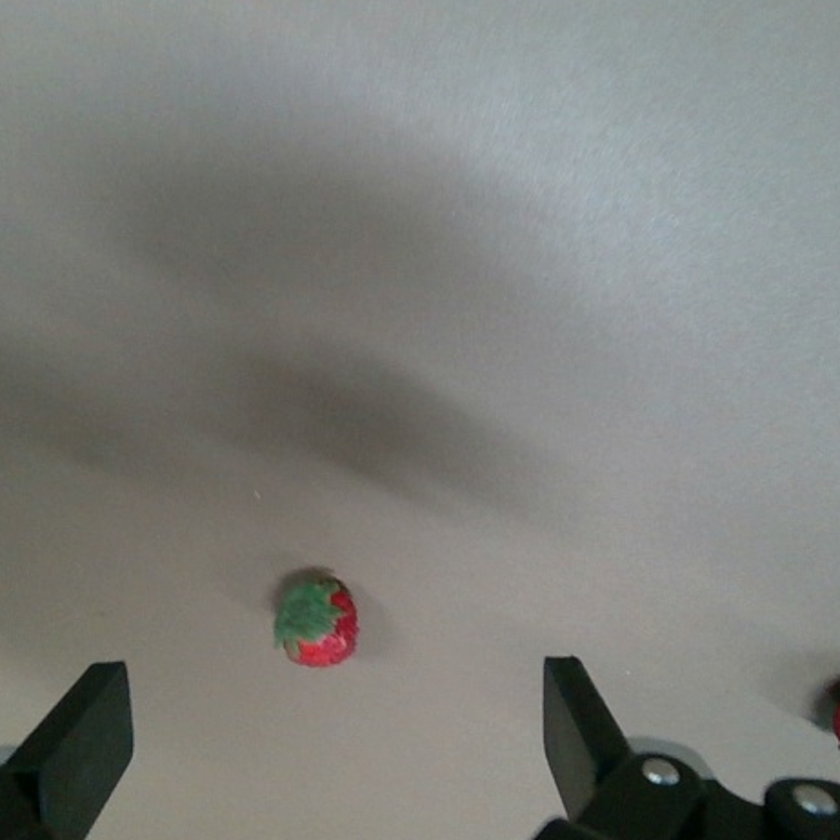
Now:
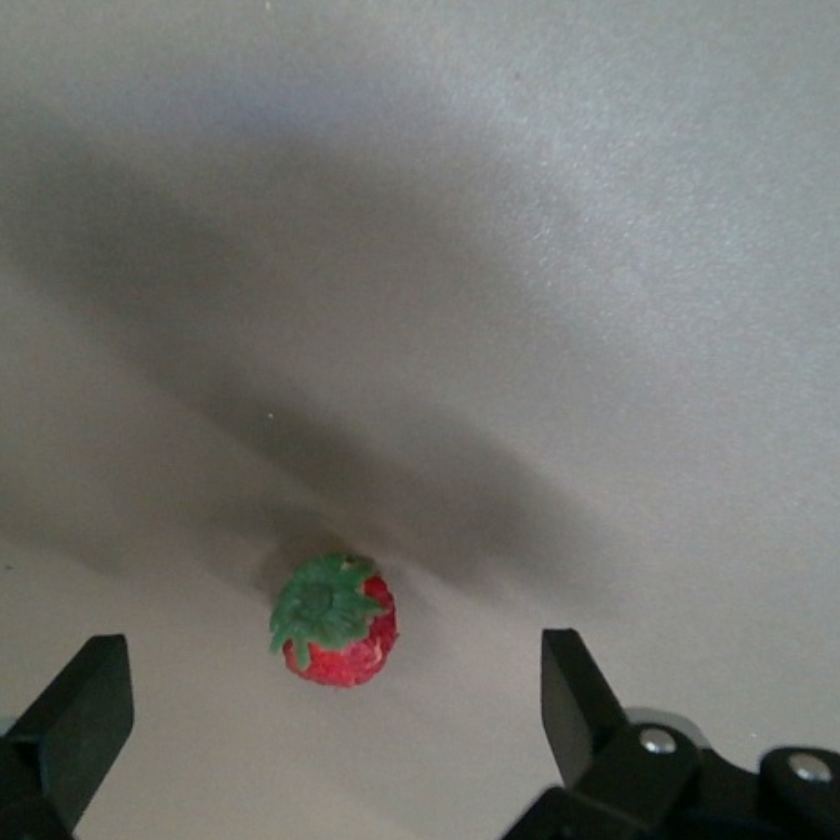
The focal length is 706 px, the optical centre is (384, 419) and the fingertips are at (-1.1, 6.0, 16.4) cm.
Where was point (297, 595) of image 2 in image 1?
[287, 610]
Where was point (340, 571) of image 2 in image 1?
[314, 591]
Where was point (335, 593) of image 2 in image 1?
[311, 605]
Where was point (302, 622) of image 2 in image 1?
[292, 627]
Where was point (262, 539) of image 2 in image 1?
[265, 576]
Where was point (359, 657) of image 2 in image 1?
[330, 645]
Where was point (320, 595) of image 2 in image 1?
[302, 608]
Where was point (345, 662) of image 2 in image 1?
[321, 650]
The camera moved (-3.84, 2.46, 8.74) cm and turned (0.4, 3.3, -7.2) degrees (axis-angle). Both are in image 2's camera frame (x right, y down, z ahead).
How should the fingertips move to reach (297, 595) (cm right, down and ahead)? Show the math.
Match in image 1: (287, 610)
Lens distortion: small
Corrected for the turn = (287, 610) rotated by (-0.4, -3.3, 7.2) degrees = (221, 601)
Parallax in x = 221 − 297 = -76 px
Pixels from centre = 221 − 384 = -163 px
Depth = (focal length × move right − pixels from centre × move ahead) / parallax = (706 × (-3.84) − (-163) × 8.74) / (-76) = (-2711.04 − (-1424.62)) / (-76) = -1286.42 / (-76) = 16.9 cm
Right of the camera = (x − centre x) × depth / focal length = (297 − 384) × 16.9 / 706 = -2.1 cm
Down from the camera = (y − centre y) × depth / focal length = (595 − 419) × 16.9 / 706 = 4.2 cm
Offset = (right, down, depth) − fingertips = (-2.1, 4.2, 16.9) − (-1.1, 6.0, 16.4) = (-1.0, -1.8, 0.5) cm
Is that point where the fingertips would close? maybe
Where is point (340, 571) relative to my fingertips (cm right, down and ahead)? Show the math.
Match in image 1: (314, 591)
Lens distortion: small
Corrected for the turn = (314, 591) rotated by (-0.4, -3.3, 7.2) degrees = (251, 585)
Parallax in x = 251 − 340 = -89 px
Pixels from centre = 251 − 384 = -133 px
Depth = (focal length × move right − pixels from centre × move ahead) / parallax = (706 × (-3.84) − (-133) × 8.74) / (-89) = (-2711.04 − (-1162.42)) / (-89) = -1548.62 / (-89) = 17.4 cm
Right of the camera = (x − centre x) × depth / focal length = (340 − 384) × 17.4 / 706 = -1.1 cm
Down from the camera = (y − centre y) × depth / focal length = (571 − 419) × 17.4 / 706 = 3.7 cm
Offset = (right, down, depth) − fingertips = (-1.1, 3.7, 17.4) − (-1.1, 6.0, 16.4) = (0.0, -2.3, 1.0) cm
Is that point where the fingertips would close? no
